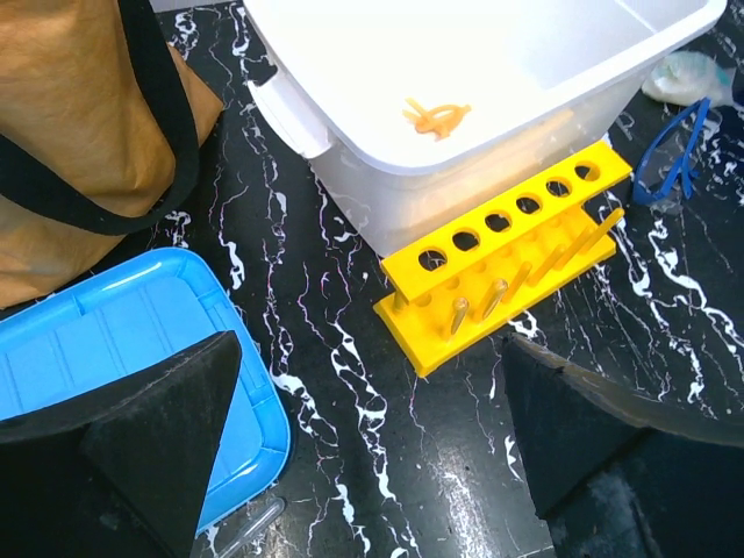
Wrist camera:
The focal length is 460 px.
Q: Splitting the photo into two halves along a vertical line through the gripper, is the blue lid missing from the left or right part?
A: right
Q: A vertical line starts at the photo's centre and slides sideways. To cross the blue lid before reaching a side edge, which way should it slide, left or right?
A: left
